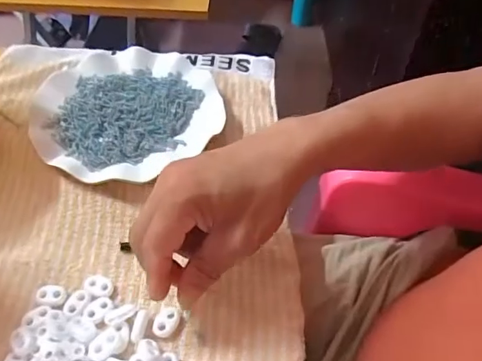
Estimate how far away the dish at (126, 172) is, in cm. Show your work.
Endpoints: (28, 115), (226, 115)
Real size: about 19.7 cm
Size in the image = 226 - 28 = 198 px
Focal length: about 470 px
Distance from the camera = focal length * real size / size in the image = 470 * 19.7 / 198 = 46.8 cm
